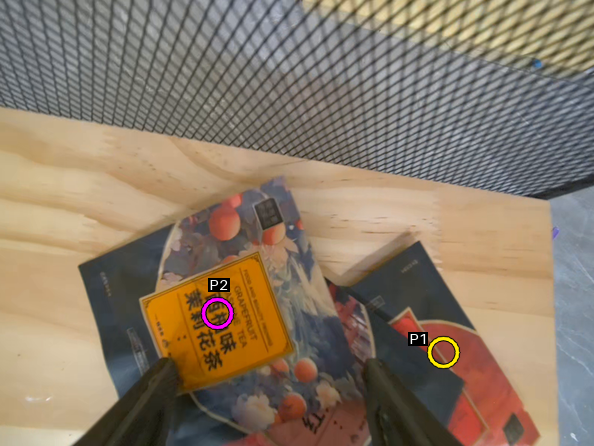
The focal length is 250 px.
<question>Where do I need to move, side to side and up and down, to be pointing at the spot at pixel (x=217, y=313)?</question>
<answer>left 1.9 cm and up 1.6 cm</answer>
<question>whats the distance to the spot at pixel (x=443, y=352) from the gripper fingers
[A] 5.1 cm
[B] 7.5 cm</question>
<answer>[B]</answer>
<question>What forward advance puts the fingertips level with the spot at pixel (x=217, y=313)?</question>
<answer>1.2 cm</answer>
